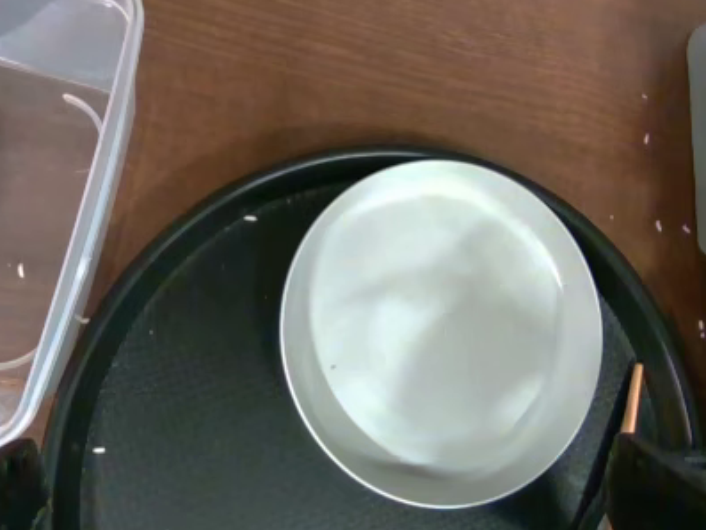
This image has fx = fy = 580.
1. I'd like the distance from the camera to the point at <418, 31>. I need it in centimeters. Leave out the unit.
36.4
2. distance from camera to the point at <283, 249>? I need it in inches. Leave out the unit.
12.5
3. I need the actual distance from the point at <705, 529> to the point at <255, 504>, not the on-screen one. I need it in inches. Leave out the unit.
10.2
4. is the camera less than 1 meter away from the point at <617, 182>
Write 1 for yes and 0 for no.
1
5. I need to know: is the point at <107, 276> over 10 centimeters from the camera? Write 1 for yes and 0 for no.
1
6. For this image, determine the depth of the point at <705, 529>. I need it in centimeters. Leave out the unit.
7.4
